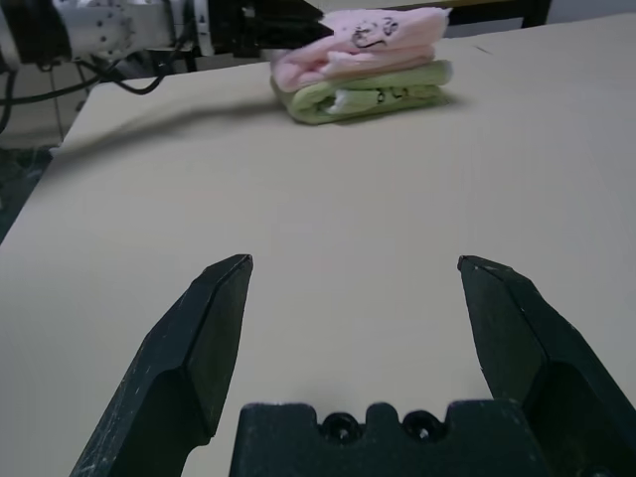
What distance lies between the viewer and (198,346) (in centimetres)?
8.3

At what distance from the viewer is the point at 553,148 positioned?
1.217 ft

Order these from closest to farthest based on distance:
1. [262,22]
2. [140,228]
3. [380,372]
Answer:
[380,372]
[140,228]
[262,22]

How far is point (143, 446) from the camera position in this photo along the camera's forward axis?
67 mm

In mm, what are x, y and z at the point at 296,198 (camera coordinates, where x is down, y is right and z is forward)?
(-31, -14, 295)

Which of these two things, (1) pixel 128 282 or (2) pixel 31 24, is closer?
(1) pixel 128 282

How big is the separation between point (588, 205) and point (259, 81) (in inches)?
17.18

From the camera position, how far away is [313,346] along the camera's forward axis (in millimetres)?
187

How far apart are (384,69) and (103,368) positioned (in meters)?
0.381

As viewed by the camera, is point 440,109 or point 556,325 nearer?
point 556,325

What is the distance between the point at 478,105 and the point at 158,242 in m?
0.406

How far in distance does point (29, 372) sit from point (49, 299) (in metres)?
0.049

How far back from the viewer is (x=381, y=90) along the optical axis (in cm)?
43.2

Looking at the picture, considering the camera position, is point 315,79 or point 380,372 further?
point 315,79

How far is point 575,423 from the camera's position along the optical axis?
73 mm

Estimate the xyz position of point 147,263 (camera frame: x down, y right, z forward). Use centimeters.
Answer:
(1.5, -10.2, 23.8)

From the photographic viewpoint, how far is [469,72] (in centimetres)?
59.3

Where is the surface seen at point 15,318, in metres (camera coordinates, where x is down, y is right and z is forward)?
(0.042, -0.158, 0.203)

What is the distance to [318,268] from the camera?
9.05 inches

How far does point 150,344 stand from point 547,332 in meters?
0.084

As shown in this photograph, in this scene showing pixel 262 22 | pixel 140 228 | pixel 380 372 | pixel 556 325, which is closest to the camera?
pixel 556 325

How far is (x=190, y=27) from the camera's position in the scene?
38.1 cm

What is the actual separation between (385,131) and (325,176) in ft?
0.397
